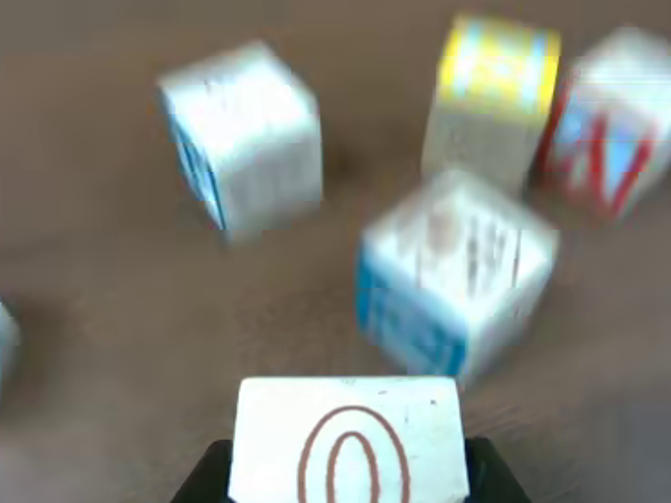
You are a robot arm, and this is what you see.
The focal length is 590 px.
I'd like to know how much farther the yellow cube at (496, 87) is than the blue cube at (458, 275) from where the camera is. 1.3 in
Which is the closer of the two, point (277, 304) or point (387, 116)? point (277, 304)
Say the depth of point (6, 288). 6.0 in
Give the depth of point (548, 359) relative to the camera. 5.5 in
Work out how far point (572, 413) is from the camera's viewpoint. 5.2 in
Given point (337, 321) and point (418, 330), return the one farther from the camera. point (337, 321)
Now find how far the yellow cube at (496, 87) is from the blue cube at (458, 275). 2.3 in
Point (337, 321) to point (418, 330), how far? 1.1 in
